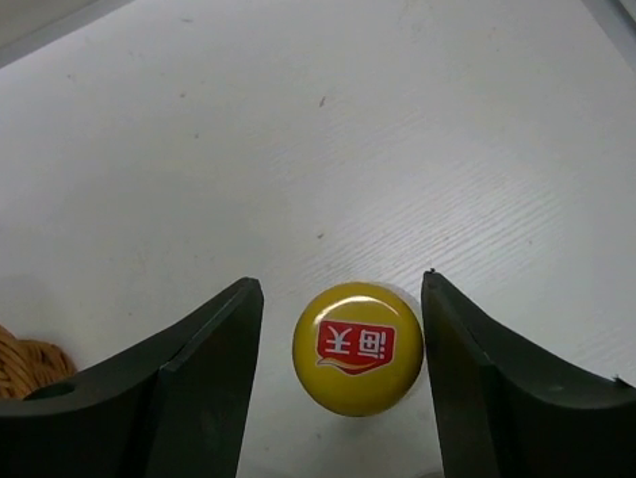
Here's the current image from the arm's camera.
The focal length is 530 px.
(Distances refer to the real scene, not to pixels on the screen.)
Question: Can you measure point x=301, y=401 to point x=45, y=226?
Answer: About 20.3 cm, straight-line.

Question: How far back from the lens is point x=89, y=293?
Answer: That's 34.8 cm.

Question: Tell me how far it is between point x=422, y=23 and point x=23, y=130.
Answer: It comes to 28.4 cm.

